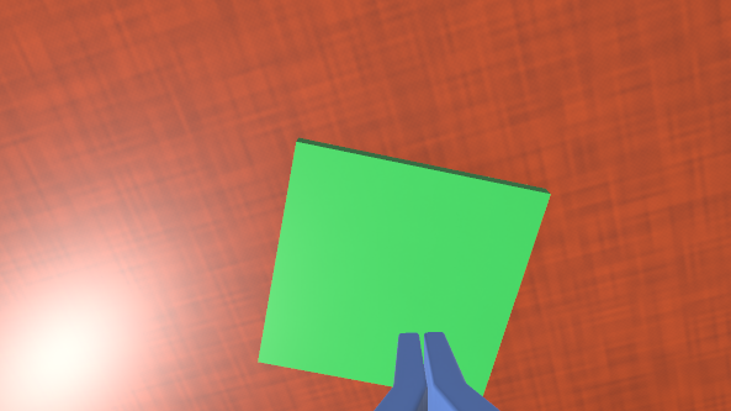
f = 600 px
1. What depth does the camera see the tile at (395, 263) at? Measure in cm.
roughly 16.7cm
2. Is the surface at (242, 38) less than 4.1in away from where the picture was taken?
no
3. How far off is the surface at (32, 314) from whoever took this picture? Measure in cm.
roughly 17.9cm
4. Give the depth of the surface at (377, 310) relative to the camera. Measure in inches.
roughly 6.8in
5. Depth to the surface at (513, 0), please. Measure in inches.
roughly 5.8in
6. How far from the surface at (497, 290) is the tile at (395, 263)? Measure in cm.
roughly 3.0cm
